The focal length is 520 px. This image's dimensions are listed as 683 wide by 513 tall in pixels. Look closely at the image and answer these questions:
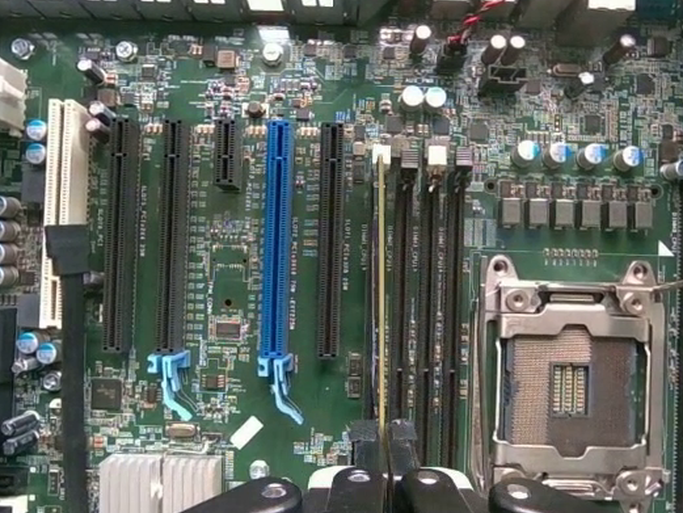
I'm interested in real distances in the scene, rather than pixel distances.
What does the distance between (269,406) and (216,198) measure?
0.277 feet

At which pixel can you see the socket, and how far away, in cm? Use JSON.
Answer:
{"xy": [573, 379], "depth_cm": 19.8}

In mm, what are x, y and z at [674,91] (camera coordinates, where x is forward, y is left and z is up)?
(205, -135, 67)

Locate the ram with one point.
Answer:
[382,286]

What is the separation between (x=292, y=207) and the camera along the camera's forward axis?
20.5 centimetres

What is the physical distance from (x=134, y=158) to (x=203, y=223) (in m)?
0.04

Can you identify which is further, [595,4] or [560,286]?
[560,286]

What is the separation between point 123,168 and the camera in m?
0.20

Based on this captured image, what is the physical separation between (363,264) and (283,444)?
0.08 metres

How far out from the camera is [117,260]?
20.0 cm

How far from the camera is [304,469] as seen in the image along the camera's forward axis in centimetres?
20.1

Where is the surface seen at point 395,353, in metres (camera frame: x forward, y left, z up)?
(0.199, -0.021, -0.038)

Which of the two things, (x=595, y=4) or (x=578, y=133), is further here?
(x=578, y=133)

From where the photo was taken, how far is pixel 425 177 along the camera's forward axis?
0.20m

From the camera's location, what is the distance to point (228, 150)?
0.643 ft

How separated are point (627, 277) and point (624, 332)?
22mm

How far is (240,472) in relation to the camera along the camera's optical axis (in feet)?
0.66

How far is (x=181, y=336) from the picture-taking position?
0.20m
